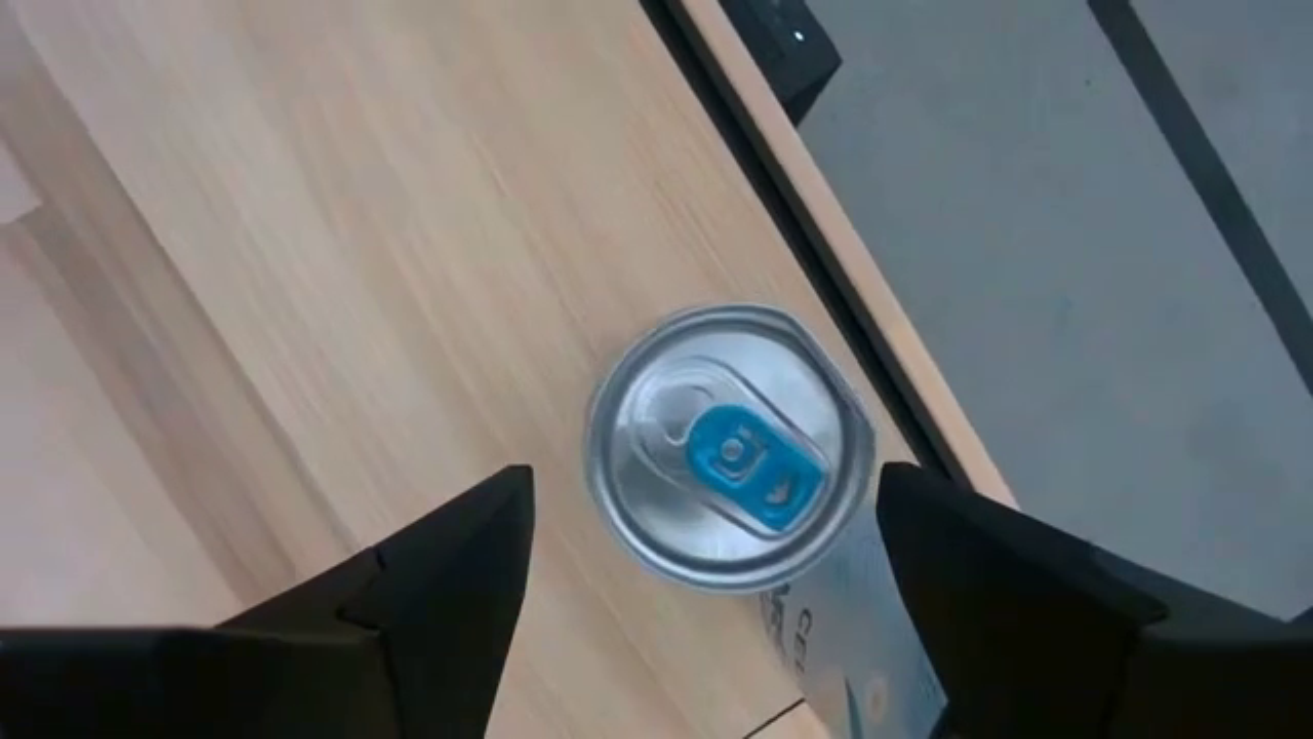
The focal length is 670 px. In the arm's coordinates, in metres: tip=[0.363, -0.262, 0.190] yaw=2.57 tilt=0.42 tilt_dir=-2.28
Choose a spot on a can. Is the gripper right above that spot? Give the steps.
Can: at (717, 446)
Spot straight below the gripper: (710, 483)
Gap right in the picture: about 0.002 m
Gap up in the picture: about 0.007 m
Picture right, in the arm's axes = (cos(yaw), sin(yaw)) = (cos(2.57), sin(2.57)) = (-0.841, 0.541)
Picture up, in the arm's axes = (-sin(yaw), cos(yaw)) = (-0.541, -0.841)
Move = gap right * picture right + gap up * picture up = 0.002 * (-0.841, 0.541) + 0.007 * (-0.541, -0.841) = (-0.005, -0.005) m
New position = tip + move = (0.363, -0.262) + (-0.005, -0.005) = (0.358, -0.267) m
Length of the move = sqrt((-0.005)^2 + (-0.005)^2) = 0.007 m
Lined up (within 0.02 m)? 0.007 < 0.02, so yes
